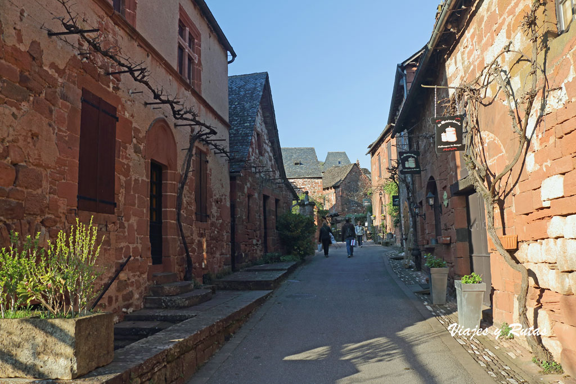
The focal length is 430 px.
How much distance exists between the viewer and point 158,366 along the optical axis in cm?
388

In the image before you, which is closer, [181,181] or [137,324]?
[137,324]

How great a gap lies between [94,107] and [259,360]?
382cm

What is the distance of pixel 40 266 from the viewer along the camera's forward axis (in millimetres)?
3508

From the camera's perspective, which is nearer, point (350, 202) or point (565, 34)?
point (565, 34)

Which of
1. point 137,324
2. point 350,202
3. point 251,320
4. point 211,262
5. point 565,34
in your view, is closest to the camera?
point 565,34

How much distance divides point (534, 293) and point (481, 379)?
1302mm

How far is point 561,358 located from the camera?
14.0 ft

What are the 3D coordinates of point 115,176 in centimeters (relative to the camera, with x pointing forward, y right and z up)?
(617, -245, 22)

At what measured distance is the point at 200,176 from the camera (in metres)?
9.52

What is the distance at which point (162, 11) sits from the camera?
798 cm

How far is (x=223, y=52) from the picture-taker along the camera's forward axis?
12.0 meters

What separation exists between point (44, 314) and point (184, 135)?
5.85 meters

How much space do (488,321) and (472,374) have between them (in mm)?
2250

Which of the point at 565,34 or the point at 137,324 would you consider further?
the point at 137,324

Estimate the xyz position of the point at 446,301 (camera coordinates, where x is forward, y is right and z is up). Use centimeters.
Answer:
(815, 297, -206)

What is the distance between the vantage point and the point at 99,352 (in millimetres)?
3258

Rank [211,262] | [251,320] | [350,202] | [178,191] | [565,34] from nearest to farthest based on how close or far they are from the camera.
[565,34] → [251,320] → [178,191] → [211,262] → [350,202]

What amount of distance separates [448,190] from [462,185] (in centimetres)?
120

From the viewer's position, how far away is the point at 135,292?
6.55m

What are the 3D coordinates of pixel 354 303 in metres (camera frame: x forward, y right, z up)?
(8.23, 1.26, -2.11)

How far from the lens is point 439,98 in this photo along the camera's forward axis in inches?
343

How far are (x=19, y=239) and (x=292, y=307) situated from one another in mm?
4887
